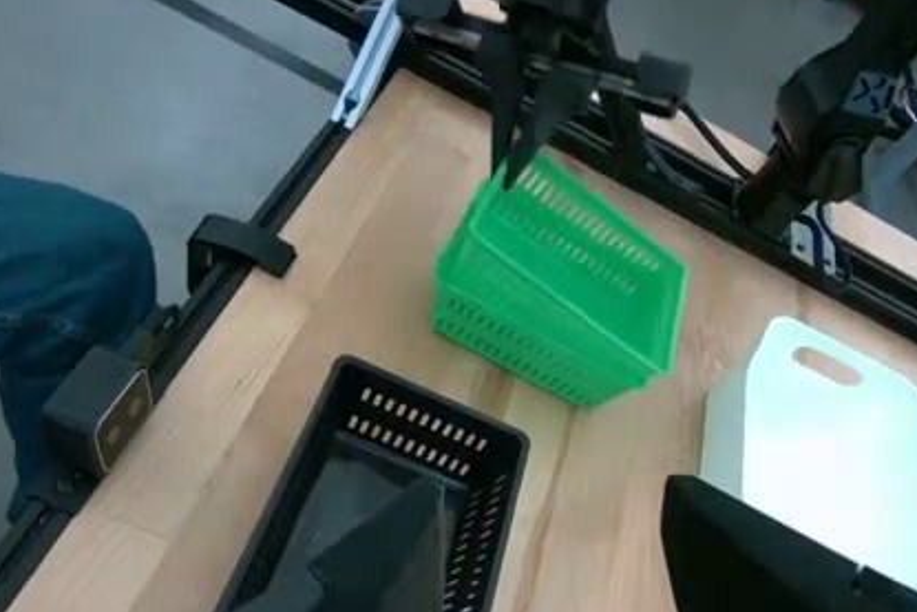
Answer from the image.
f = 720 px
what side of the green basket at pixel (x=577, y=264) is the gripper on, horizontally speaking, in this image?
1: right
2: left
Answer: 2
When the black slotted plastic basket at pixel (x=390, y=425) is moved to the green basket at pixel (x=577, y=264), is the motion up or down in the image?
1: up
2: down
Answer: 1
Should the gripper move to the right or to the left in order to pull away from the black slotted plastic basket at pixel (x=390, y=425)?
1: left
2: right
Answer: 2
